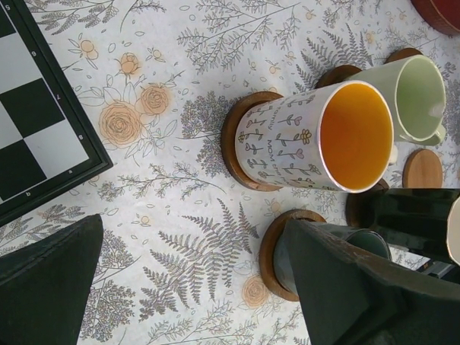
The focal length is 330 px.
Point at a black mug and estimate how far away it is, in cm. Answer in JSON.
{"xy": [431, 221], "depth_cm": 34.7}
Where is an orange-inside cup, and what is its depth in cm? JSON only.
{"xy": [355, 129], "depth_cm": 29.1}
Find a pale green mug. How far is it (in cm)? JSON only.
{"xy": [418, 91], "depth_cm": 36.1}
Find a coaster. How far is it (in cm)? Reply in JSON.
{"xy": [277, 234], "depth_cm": 37.5}
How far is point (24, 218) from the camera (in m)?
0.270
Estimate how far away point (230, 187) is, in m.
0.354
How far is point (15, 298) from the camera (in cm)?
7.9
